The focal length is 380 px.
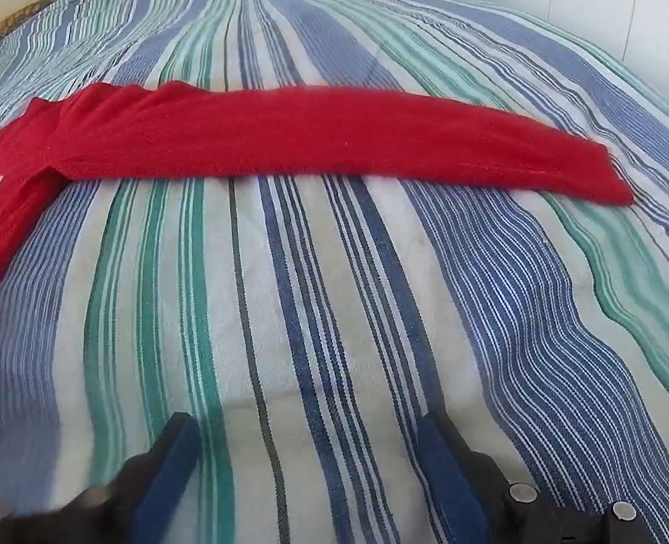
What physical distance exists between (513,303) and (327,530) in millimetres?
96

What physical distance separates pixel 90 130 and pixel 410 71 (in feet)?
0.806

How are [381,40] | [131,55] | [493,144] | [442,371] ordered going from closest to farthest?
[442,371] < [493,144] < [381,40] < [131,55]

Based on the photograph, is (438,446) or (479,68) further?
(479,68)

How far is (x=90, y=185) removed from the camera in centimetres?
18.2

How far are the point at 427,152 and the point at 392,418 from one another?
0.129 m

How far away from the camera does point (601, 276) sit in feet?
0.439

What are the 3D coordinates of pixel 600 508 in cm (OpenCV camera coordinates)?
(7.8, 6.2, 7.2)

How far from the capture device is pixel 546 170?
6.79 inches

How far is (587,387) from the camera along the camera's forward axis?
101mm

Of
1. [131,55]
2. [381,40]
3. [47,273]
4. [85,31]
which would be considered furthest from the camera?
[85,31]

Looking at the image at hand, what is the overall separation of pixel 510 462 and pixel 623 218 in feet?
0.485

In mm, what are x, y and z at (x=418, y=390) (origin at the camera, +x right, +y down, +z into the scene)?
(25, 34, 105)

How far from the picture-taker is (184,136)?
0.200 meters

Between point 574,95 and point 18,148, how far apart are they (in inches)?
18.61

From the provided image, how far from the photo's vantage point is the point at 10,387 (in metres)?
0.102

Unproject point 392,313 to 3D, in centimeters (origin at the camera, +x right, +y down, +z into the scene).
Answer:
(1.9, 1.3, 12.3)

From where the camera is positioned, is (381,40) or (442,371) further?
(381,40)

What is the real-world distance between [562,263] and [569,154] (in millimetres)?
91

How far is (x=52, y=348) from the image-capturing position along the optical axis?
114 mm

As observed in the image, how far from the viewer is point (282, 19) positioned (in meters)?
0.397

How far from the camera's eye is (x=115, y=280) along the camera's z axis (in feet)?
0.441

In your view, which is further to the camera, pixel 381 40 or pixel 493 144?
pixel 381 40
